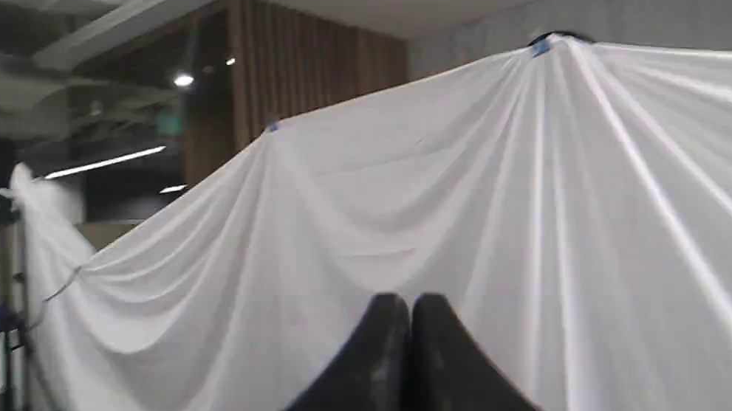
1. Can you see the cloth? True or false?
True
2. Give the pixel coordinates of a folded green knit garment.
Not in this picture
